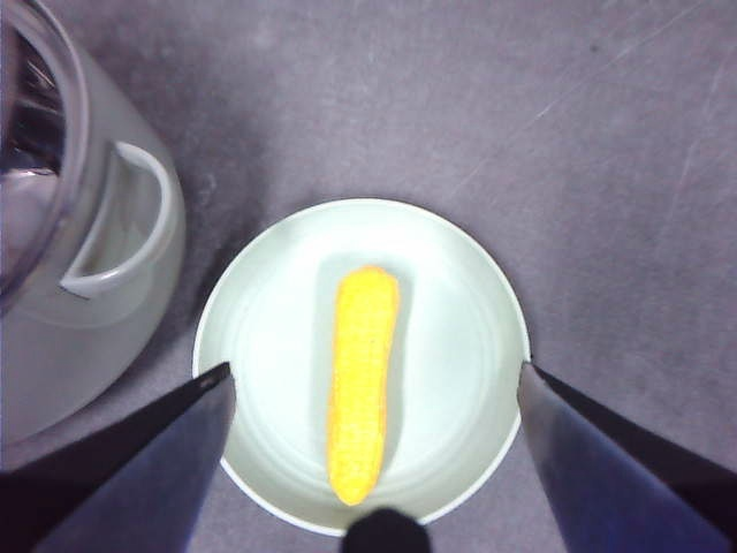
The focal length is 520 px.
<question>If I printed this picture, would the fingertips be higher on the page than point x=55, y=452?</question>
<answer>Yes</answer>
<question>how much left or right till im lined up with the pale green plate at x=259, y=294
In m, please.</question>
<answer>0.076 m to the left</answer>
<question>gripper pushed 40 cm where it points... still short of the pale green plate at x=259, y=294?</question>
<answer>No</answer>
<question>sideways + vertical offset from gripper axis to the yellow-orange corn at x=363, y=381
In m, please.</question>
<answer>0.008 m to the left, 0.088 m down</answer>
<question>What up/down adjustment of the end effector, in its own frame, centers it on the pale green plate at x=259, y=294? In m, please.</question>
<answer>0.061 m down</answer>
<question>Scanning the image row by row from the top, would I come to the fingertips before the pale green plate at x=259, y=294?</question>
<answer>No</answer>
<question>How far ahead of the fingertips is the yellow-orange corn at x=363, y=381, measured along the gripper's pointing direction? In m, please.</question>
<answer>0.133 m</answer>
